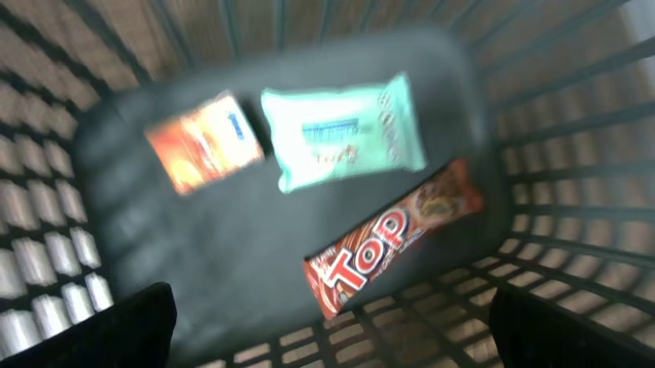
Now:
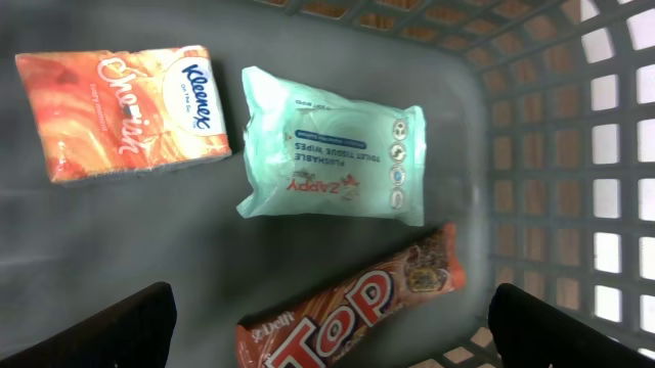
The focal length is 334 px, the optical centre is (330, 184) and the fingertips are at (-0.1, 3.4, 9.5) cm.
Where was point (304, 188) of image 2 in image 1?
[317, 163]
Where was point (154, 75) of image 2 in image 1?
[209, 122]
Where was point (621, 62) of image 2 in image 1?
out of view
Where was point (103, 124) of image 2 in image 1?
[192, 158]
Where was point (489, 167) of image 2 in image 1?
[484, 102]
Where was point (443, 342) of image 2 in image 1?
[473, 255]
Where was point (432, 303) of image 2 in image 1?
[454, 225]
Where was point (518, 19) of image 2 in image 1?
out of view
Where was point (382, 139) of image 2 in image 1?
[370, 112]
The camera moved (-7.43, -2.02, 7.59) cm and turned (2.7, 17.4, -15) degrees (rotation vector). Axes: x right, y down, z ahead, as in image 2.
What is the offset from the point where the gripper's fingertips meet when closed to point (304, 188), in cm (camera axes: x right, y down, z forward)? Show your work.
Same point in image 1: (317, 163)
Lens distortion: small
With the camera's turn undone = (317, 163) rotated by (-2.7, -17.4, 15) degrees = (217, 161)
Disparity in x = 217 - 304 = -87 px
Pixels from centre = 217 - 330 = -113 px
Depth = (focal length * move right - pixels from centre * move ahead) / disparity = (334 * (-7.43) - (-113) * 7.59) / (-87) = (-2481.62 - (-857.67)) / (-87) = -1623.95 / (-87) = 18.7 cm
Right of the camera = (x - centre x) * depth / focal length = (304 - 330) * 18.7 / 334 = -1.5 cm
Down from the camera = (y - centre y) * depth / focal length = (188 - 184) * 18.7 / 334 = 0.2 cm
Offset = (right, down, depth) - fingertips = (-1.5, 0.2, 18.7) - (-0.1, 3.4, 9.5) = (-1.4, -3.2, 9.2) cm
If I closed now, would that point be between the fingertips? no
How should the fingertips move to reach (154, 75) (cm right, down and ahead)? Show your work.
Same point in image 1: (209, 122)
Lens distortion: small
With the camera's turn undone = (209, 122) rotated by (-2.7, -17.4, 15) degrees = (102, 81)
Disparity in x = 102 - 154 = -52 px
Pixels from centre = 102 - 330 = -228 px
Depth = (focal length * move right - pixels from centre * move ahead) / disparity = (334 * (-7.43) - (-228) * 7.59) / (-52) = (-2481.62 - (-1730.52)) / (-52) = -751.1 / (-52) = 14.4 cm
Right of the camera: about -7.7 cm
Down from the camera: about -4.8 cm
Offset = (right, down, depth) - fingertips = (-7.7, -4.8, 14.4) - (-0.1, 3.4, 9.5) = (-7.6, -8.2, 4.9) cm
If I closed now, would that point be between the fingertips? no
